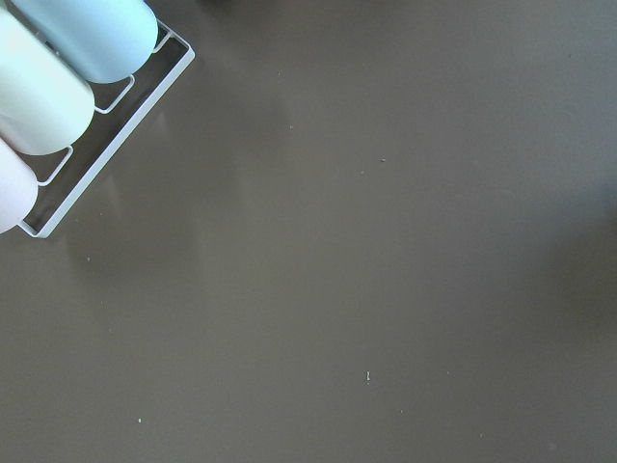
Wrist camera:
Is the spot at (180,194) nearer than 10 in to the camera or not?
no
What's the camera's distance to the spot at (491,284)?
Somewhere near 15.6 in.
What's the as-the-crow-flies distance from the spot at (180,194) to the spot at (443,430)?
Estimated: 12.4 in.
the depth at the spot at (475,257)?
15.7 in.
